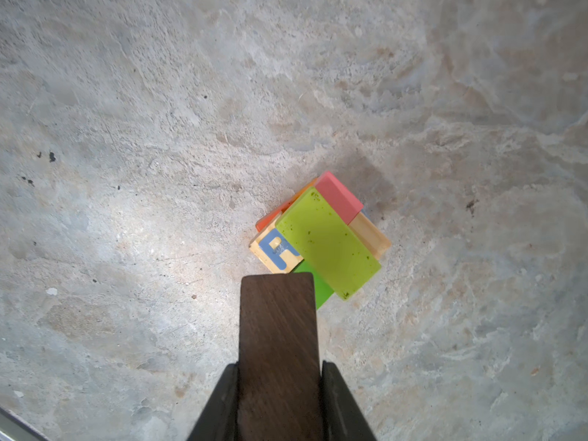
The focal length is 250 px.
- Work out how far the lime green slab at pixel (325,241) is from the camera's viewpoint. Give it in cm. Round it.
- Approximately 15 cm
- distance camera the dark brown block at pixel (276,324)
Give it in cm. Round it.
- Approximately 10 cm
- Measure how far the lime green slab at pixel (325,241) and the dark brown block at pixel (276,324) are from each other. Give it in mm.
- Approximately 60 mm
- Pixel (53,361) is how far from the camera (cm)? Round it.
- Approximately 20 cm
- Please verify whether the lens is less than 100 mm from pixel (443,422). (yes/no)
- No
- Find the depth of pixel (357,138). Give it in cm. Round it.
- Approximately 19 cm
